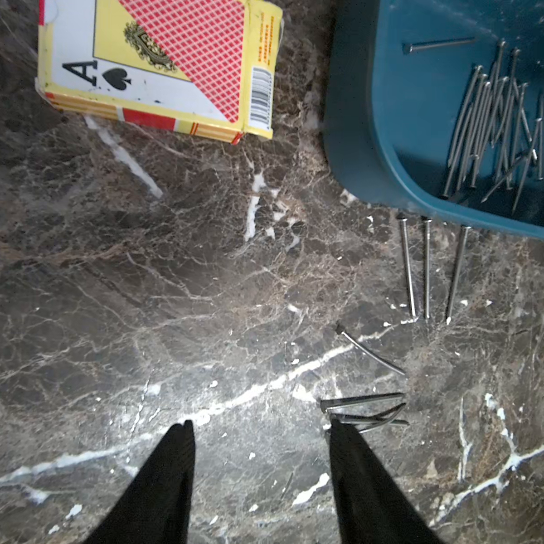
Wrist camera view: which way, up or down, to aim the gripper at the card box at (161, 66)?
up

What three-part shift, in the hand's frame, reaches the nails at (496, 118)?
0.188 m to the right / 0.075 m up / 0.206 m forward

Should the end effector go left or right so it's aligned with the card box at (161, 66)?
left

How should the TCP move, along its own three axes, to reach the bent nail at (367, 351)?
0.074 m to the right / 0.062 m down / 0.106 m forward

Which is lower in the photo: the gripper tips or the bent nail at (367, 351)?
the gripper tips

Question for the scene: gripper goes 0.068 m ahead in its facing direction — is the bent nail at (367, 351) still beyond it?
yes

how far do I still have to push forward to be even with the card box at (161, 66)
approximately 0.107 m

